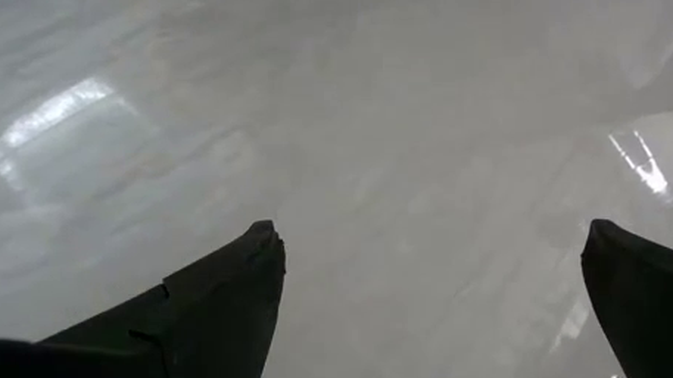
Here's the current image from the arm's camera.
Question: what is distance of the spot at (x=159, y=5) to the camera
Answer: The camera is 7.5 inches from the spot at (x=159, y=5).

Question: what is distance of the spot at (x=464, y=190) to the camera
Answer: The camera is 9.6 inches from the spot at (x=464, y=190).

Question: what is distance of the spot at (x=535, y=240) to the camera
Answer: The camera is 10.2 inches from the spot at (x=535, y=240).

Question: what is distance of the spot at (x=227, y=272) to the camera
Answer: The camera is 3.2 inches from the spot at (x=227, y=272).

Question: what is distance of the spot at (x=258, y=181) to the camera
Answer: The camera is 7.9 inches from the spot at (x=258, y=181).

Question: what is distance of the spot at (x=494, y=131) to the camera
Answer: The camera is 10.1 inches from the spot at (x=494, y=131).

